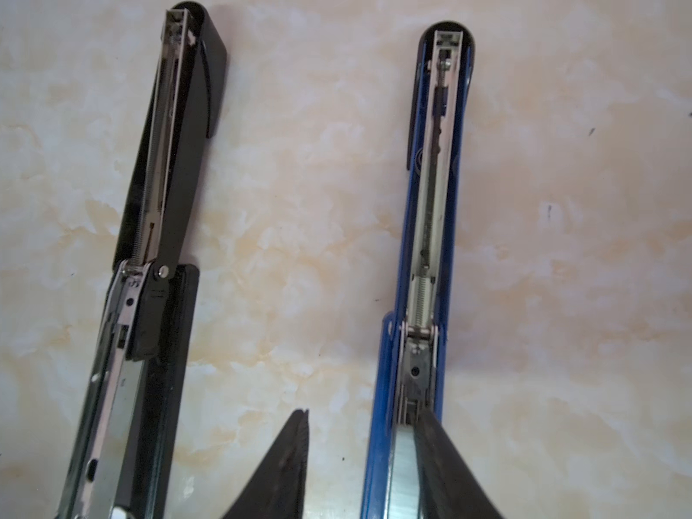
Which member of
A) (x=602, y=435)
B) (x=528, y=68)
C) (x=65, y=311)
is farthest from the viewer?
(x=65, y=311)

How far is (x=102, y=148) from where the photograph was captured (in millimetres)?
197

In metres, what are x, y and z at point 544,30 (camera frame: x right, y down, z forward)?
(0.115, -0.124, 0.162)

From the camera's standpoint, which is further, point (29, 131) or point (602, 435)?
point (29, 131)

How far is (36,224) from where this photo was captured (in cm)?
19.7

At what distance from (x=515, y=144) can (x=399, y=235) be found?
7.9cm

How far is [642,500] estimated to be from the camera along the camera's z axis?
125mm

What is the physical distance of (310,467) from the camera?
5.90 inches

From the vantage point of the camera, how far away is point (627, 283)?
137 mm

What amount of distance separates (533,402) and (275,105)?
21.0cm

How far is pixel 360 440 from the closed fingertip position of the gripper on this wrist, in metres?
0.065

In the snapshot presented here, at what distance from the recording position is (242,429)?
0.519ft

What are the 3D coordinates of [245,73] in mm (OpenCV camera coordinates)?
(-63, -111, 189)

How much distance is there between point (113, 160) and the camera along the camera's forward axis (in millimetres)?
195

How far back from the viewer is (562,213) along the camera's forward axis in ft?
0.482

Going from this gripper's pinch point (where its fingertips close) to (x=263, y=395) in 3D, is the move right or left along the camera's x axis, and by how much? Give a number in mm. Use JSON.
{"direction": "left", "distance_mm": 48}

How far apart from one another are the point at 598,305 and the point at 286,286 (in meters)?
0.161

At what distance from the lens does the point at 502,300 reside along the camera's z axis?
14.6cm

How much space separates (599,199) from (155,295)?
233 millimetres

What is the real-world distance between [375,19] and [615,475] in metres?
0.261

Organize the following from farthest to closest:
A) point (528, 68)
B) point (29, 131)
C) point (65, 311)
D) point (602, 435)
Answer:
1. point (29, 131)
2. point (65, 311)
3. point (528, 68)
4. point (602, 435)

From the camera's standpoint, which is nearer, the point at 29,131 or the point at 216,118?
the point at 216,118

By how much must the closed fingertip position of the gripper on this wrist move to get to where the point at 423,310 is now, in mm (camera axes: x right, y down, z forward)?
(31, -29, 34)

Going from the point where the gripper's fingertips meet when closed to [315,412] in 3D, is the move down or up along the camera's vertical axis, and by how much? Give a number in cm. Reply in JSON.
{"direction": "down", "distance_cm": 2.5}

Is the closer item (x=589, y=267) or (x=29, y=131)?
(x=589, y=267)

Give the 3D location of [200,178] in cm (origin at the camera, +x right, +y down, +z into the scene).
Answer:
(-8.9, -4.6, 18.3)

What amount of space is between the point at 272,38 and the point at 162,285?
0.157 m
